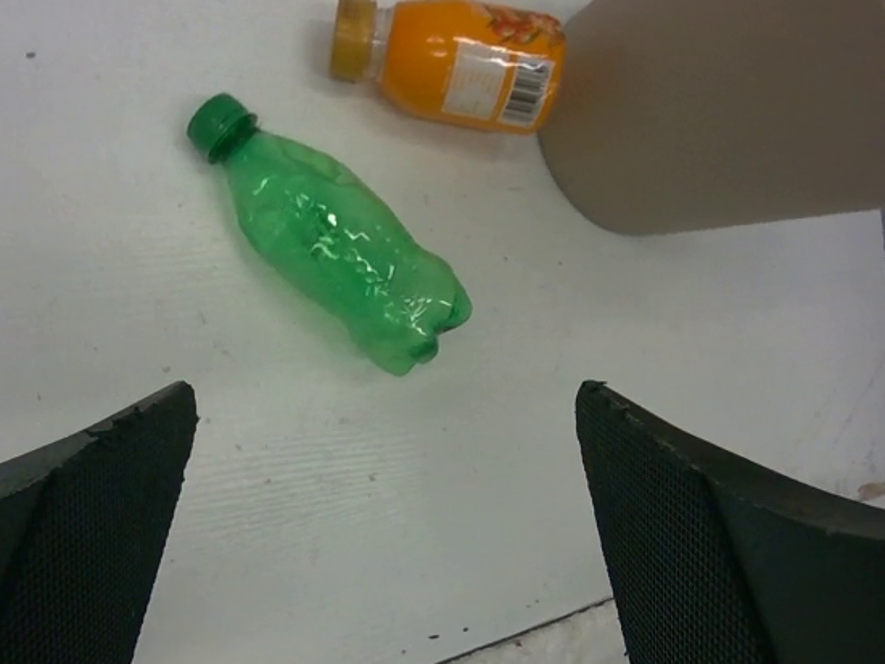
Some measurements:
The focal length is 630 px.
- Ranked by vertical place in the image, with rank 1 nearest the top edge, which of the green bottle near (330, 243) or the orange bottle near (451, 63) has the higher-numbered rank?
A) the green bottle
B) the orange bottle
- A
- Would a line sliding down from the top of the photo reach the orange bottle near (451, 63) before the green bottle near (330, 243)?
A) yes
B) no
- A
